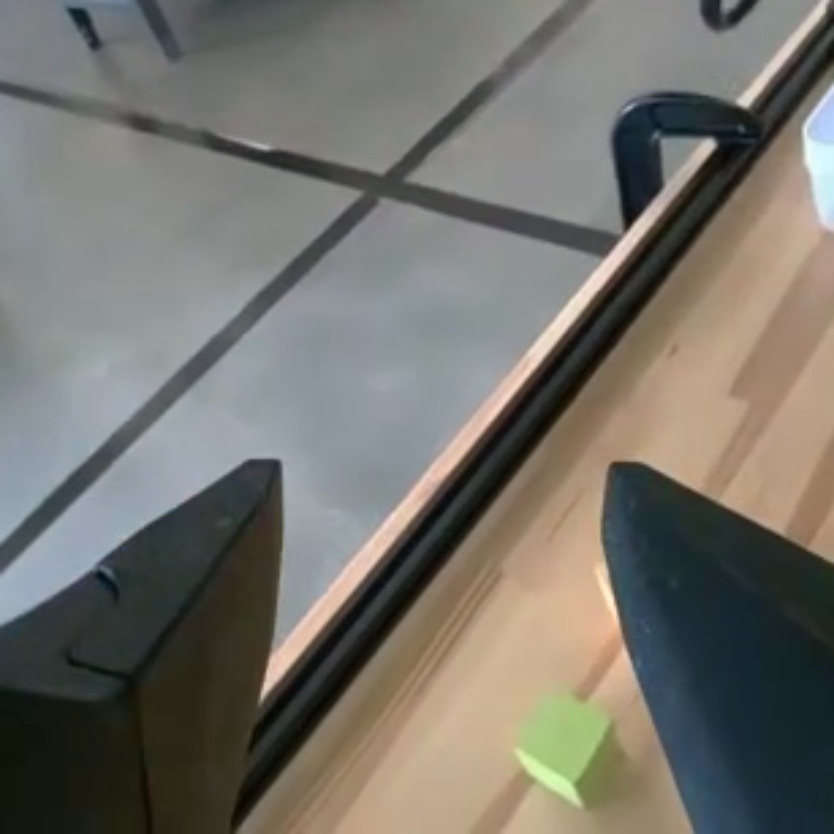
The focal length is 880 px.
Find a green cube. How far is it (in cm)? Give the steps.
Position in the image: (560, 745)
Edges: (526, 717), (609, 773)
Span in pixels = √((609 - 526)² + (773 - 717)²) = 100 px
Physical span ≈ 3.8 cm
Depth = focal length × physical span / span in pixels = 880 × 3.8 / 100 = 33.4 cm
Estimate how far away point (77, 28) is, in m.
3.94
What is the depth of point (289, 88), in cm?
289.1
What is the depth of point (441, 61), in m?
2.66
